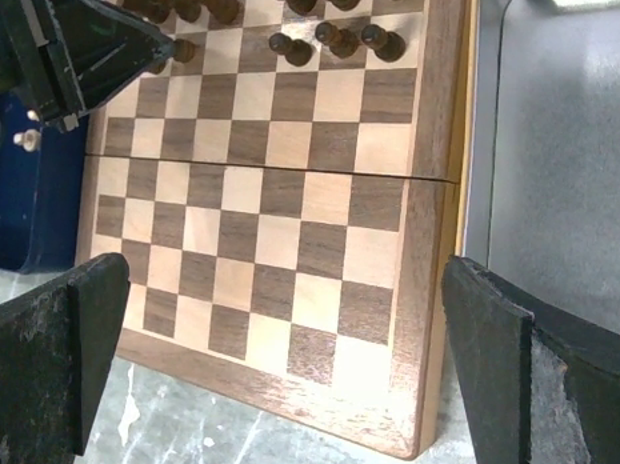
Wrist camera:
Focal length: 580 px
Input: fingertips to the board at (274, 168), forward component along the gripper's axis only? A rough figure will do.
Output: About 156 mm
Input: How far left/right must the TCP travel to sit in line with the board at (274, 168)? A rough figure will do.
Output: Left: 14 mm
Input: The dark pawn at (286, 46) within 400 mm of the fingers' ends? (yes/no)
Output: Yes
